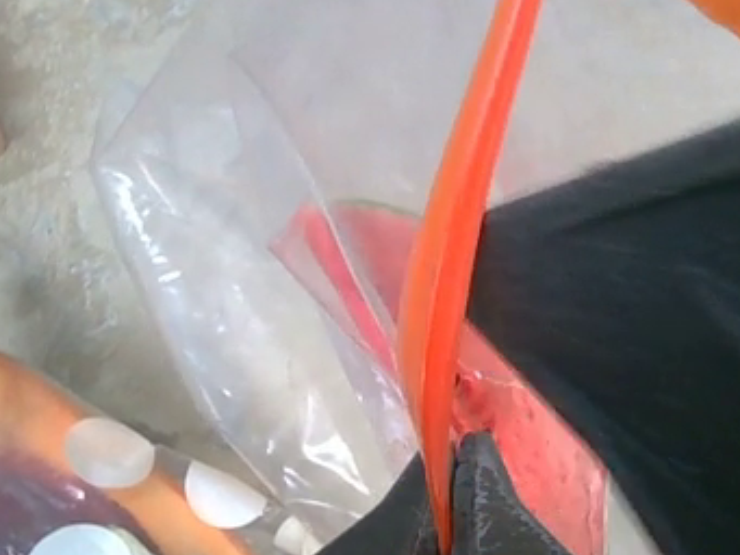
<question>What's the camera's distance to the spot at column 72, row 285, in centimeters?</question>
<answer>Around 36.8 cm.</answer>
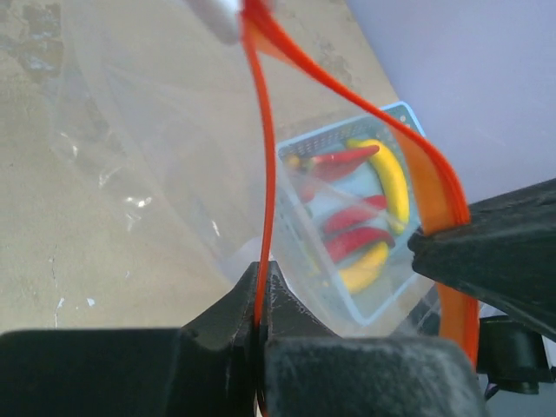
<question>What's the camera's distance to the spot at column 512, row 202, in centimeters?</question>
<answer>Around 9.2 cm.</answer>
